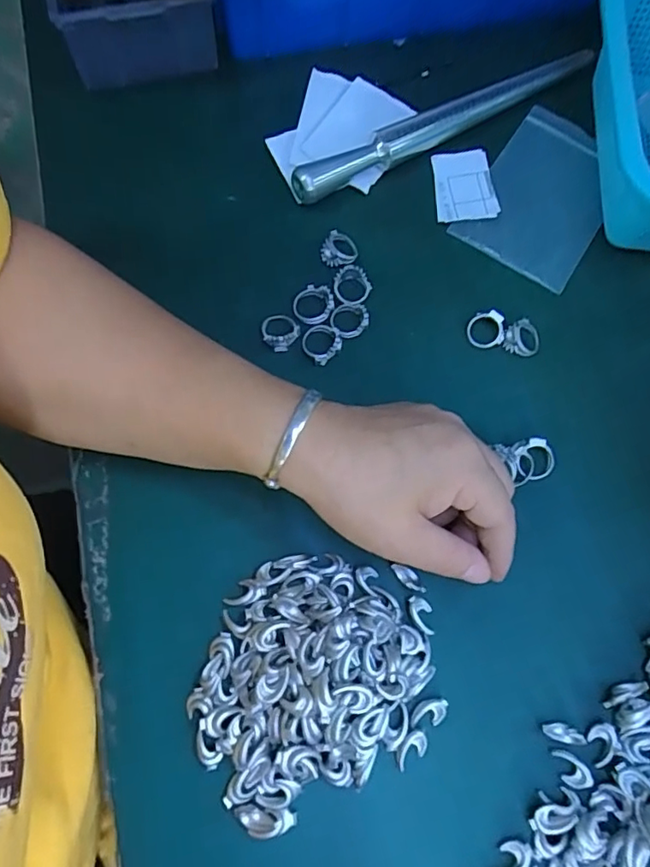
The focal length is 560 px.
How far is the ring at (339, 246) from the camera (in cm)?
33.7
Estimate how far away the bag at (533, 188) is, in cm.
36.1
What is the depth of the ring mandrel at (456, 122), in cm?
35.9
